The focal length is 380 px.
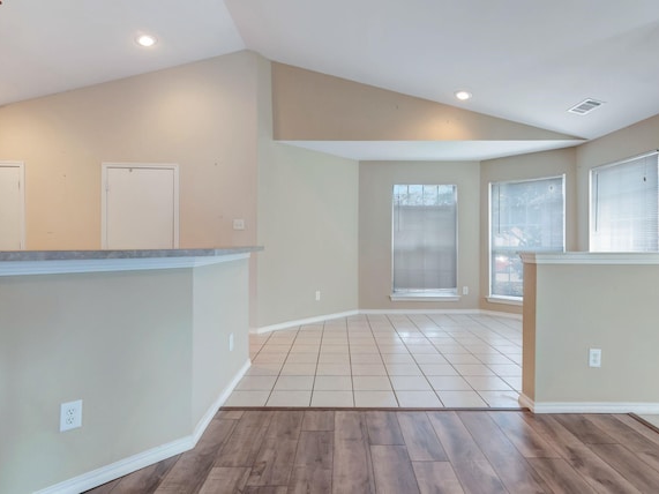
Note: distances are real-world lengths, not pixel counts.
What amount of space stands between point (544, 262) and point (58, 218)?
190 inches

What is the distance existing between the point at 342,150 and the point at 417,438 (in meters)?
3.72

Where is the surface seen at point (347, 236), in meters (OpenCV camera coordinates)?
(0.28, -0.16, 5.46)

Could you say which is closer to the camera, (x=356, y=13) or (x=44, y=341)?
(x=44, y=341)

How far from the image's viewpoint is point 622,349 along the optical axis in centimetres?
232

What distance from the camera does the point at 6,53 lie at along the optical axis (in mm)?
3531

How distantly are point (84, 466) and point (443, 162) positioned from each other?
520 centimetres

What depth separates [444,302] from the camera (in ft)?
18.2

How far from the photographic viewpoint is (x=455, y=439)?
6.76ft

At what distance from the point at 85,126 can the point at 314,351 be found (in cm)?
355

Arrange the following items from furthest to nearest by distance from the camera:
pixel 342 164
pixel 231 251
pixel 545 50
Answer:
pixel 342 164 > pixel 545 50 > pixel 231 251

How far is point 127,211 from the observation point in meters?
4.29

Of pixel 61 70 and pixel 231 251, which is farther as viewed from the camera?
pixel 61 70

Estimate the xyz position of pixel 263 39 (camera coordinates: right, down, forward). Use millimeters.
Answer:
(-683, -2171, 3962)

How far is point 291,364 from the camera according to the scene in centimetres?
336

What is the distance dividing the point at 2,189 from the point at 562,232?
22.0ft

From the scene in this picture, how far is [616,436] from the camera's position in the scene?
2053 mm

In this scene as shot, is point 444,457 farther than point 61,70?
No

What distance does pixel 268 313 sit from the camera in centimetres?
457

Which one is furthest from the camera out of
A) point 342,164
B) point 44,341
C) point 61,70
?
point 342,164

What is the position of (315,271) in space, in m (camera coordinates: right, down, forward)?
(-0.18, 0.34, 5.10)

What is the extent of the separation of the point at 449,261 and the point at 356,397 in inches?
136

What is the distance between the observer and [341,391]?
2.72 meters
